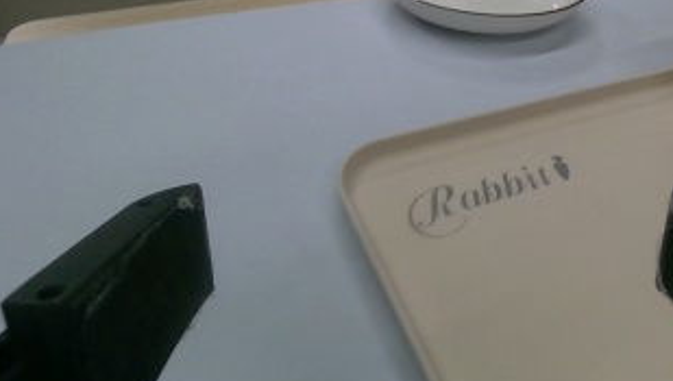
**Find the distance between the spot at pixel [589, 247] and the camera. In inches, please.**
8.4 in

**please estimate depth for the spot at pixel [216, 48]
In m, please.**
0.368 m

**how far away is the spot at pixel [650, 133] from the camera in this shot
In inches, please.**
10.6 in

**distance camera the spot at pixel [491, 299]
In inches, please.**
7.8 in

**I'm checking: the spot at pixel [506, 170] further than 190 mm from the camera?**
yep

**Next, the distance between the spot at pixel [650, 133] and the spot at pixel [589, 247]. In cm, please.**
11.2 cm

